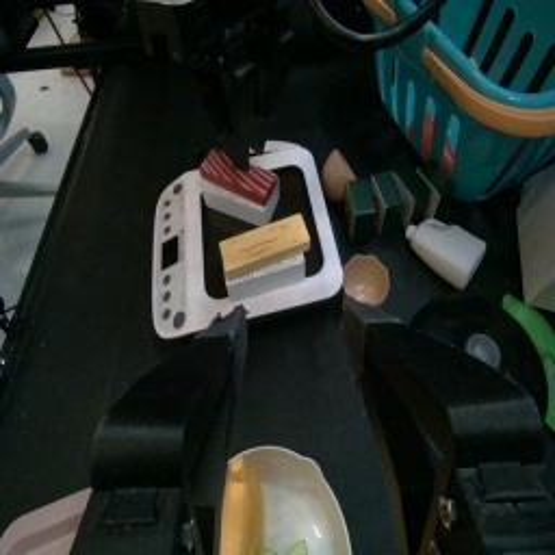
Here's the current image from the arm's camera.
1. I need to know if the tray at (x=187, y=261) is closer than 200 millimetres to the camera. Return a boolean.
false
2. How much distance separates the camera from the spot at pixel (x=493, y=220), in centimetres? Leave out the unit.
40.6
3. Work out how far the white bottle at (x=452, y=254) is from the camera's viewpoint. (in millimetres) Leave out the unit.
358
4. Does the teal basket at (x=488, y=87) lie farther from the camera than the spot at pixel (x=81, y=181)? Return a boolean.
false
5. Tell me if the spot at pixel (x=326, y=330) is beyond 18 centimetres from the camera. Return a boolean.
true
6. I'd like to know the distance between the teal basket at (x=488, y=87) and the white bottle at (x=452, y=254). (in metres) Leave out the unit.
0.126
